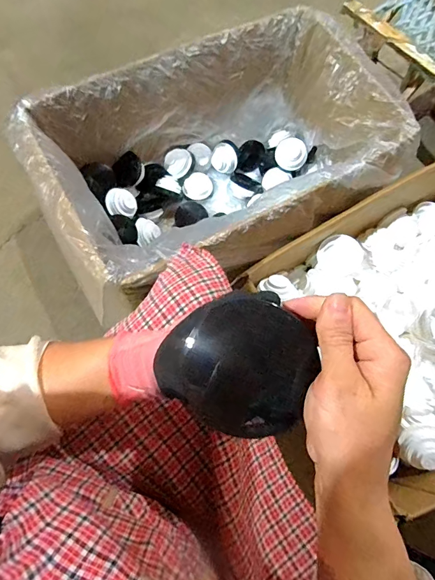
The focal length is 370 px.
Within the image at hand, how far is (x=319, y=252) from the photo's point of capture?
2.409 ft

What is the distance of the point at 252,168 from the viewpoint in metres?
1.068

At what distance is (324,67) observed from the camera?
0.826 m

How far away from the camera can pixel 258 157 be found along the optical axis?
1.060 m

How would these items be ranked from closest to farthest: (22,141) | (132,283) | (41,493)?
(41,493), (132,283), (22,141)

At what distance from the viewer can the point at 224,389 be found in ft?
1.043

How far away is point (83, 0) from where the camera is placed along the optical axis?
4.119 ft

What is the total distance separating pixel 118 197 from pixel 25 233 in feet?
0.976

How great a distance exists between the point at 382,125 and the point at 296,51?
11.66 inches

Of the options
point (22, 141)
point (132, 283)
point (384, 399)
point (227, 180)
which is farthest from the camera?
point (227, 180)

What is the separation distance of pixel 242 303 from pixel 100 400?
15.2cm

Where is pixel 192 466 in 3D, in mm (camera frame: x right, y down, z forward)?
(-29, 205, 431)

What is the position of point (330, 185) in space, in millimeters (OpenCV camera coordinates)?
(207, -191, 676)

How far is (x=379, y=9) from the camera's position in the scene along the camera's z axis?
1.003 metres

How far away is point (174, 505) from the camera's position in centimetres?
42.1

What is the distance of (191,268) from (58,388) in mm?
221

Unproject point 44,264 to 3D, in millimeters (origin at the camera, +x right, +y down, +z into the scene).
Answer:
(-441, -64, 948)

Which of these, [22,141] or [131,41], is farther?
[131,41]

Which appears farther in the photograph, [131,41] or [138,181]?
[131,41]

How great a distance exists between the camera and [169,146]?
0.976m

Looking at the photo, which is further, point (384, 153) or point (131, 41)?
point (131, 41)

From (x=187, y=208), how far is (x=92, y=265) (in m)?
0.440

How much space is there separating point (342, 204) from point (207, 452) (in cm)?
53.3
